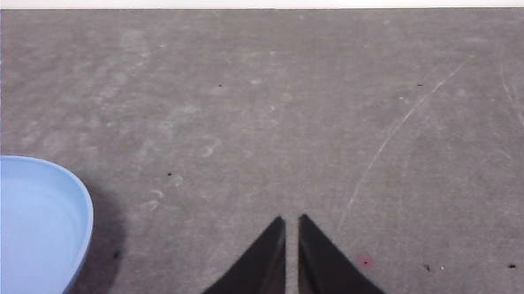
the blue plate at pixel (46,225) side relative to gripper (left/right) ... Left
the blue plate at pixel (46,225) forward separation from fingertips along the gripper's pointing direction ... 5.1 in
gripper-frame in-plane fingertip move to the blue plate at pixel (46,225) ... Left by 6.6 in, then down by 3.4 in
